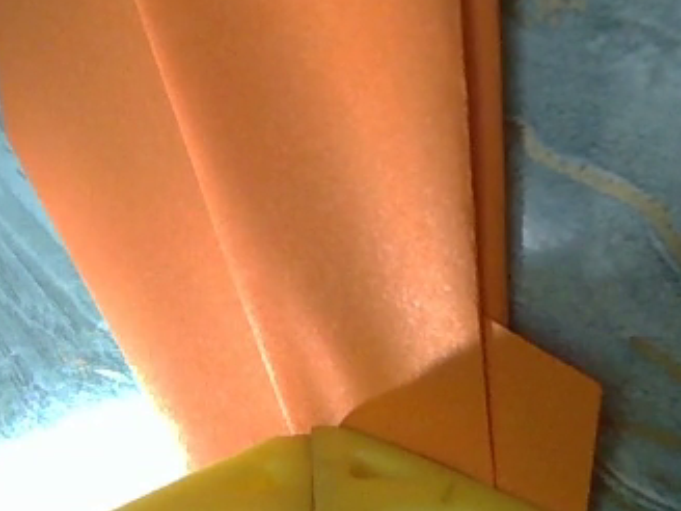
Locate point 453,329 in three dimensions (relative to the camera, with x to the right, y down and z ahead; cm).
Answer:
(1.0, 0.6, 7.3)

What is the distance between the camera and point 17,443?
0.185m

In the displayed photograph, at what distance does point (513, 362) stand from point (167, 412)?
0.067 metres

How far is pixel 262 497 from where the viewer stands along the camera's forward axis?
0.256 feet

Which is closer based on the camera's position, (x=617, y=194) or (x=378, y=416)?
(x=617, y=194)

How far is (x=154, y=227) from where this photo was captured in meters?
0.105

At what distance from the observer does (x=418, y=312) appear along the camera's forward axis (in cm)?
7.5

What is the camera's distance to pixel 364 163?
73 millimetres

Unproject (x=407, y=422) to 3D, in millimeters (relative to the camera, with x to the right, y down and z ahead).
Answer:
(6, 16, 81)

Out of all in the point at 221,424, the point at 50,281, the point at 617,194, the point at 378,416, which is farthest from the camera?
the point at 50,281

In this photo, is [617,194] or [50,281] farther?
[50,281]

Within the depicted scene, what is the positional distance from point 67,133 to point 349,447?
0.061 meters

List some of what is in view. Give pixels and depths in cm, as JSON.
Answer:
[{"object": "creased paper", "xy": [262, 42], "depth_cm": 7.7}]

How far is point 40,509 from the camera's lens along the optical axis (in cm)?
18.8

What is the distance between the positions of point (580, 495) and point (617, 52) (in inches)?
1.48

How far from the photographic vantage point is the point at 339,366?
0.281 feet

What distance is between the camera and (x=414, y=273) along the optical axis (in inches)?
2.91
